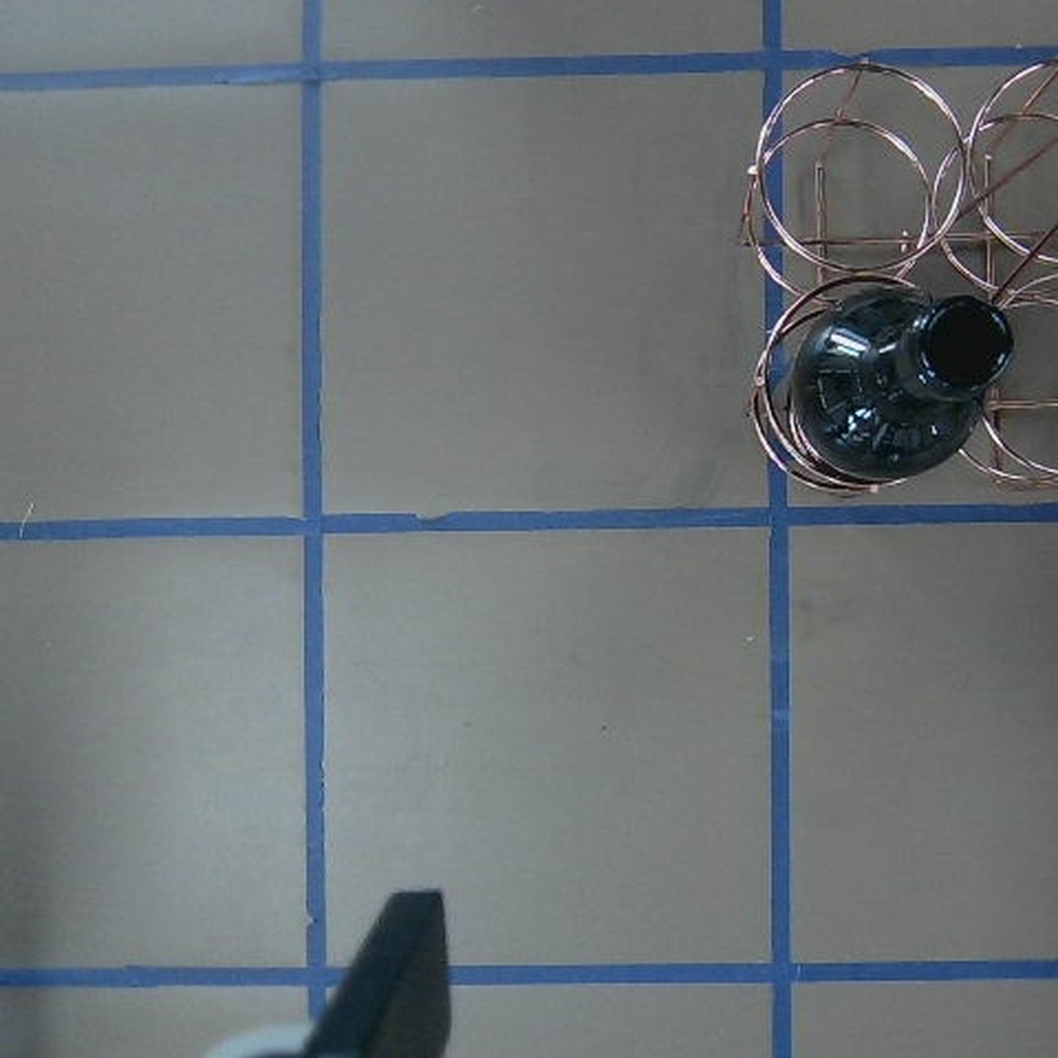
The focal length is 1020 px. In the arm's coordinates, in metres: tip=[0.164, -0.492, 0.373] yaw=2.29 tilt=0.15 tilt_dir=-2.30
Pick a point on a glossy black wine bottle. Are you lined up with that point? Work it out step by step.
Glossy black wine bottle: at (898, 364)
Where the gripper would land: (715, 676)
Offset right in the picture ≈ 0.053 m
Offset up in the picture ≈ 0.113 m
Picture right, in the arm's axes = (cos(yaw), sin(yaw)) = (cos(2.29), sin(2.29)) = (-0.659, 0.752)
Picture up, in the arm's axes = (-sin(yaw), cos(yaw)) = (-0.752, -0.659)
Move = offset right × picture right + offset up × picture up = 0.053 × (-0.659, 0.752) + 0.113 × (-0.752, -0.659) = (-0.120, -0.035) m
Target = tip + move = (0.164, -0.492) + (-0.120, -0.035) = (0.044, -0.527) m
Length of the move = √((-0.120)² + (-0.035)²) = 0.125 m
Lined up (within 0.02 m)? 0.125 ≥ 0.02, so no
